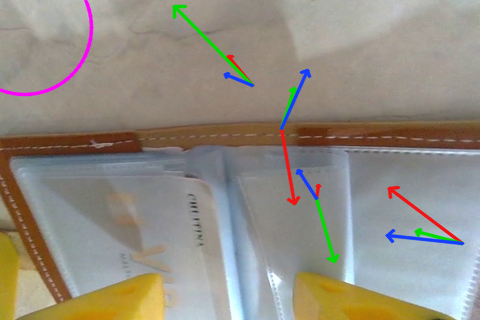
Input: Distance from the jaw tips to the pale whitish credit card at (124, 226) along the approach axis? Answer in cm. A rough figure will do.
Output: 1 cm
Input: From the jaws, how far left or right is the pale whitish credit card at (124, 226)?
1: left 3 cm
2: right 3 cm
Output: 1
